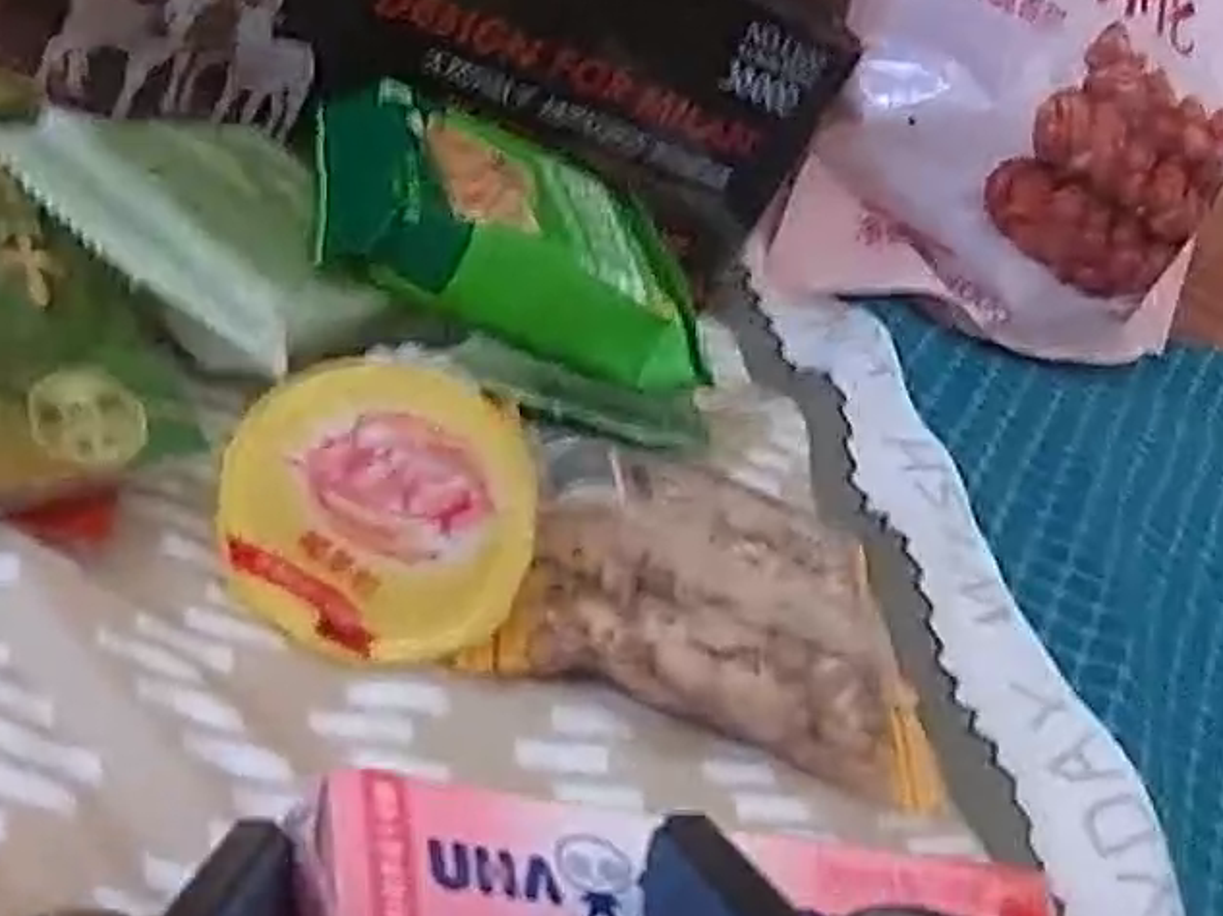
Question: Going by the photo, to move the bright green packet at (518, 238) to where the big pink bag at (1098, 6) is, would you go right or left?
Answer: right

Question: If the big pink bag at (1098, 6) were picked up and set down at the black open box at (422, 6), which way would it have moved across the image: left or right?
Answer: left

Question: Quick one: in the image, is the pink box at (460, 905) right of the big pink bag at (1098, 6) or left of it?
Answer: left

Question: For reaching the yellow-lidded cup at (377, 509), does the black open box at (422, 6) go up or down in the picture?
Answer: down

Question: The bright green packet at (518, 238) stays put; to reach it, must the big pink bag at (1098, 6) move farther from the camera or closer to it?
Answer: closer

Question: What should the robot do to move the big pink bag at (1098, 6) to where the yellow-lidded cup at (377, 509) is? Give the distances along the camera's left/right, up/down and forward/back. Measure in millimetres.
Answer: left 198 millimeters, down 153 millimeters and back 182 millimeters

